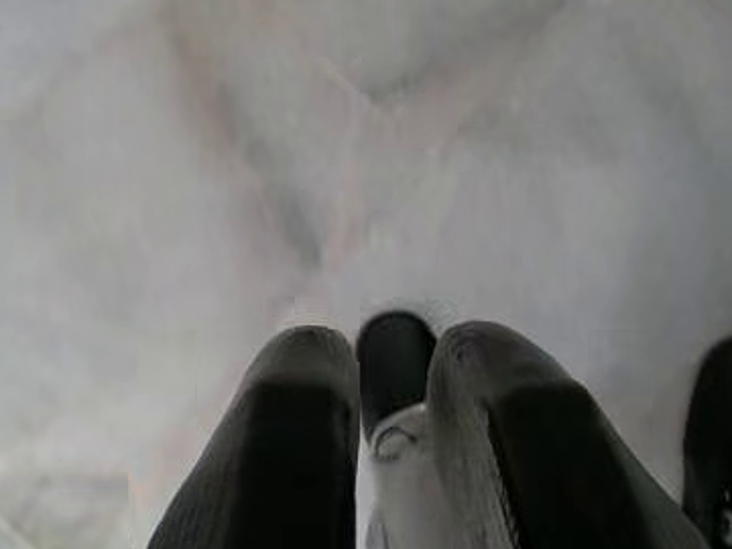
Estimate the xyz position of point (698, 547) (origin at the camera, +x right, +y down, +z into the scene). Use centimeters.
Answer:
(3.5, 2.9, 8.7)

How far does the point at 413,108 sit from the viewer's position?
67.8 cm

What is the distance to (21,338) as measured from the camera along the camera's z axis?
68.4 cm

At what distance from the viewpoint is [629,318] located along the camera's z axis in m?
0.67

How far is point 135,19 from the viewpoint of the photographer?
2.279ft

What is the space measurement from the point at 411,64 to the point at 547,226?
173 mm

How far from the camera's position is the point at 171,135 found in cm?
68.7

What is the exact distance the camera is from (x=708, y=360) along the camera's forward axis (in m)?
0.66

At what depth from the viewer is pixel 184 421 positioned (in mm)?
674

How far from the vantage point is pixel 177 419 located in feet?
2.21

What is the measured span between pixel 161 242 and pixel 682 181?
0.43 m

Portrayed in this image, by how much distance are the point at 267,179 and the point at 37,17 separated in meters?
0.25

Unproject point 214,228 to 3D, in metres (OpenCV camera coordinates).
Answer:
(-0.126, -0.038, 0.681)

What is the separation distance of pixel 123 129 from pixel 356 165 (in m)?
0.20

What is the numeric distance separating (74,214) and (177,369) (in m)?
0.16

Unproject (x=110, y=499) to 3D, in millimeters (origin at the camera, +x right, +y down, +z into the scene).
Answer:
(-213, 188, 674)

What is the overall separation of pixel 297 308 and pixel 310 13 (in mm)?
245

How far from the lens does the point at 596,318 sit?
66.6cm
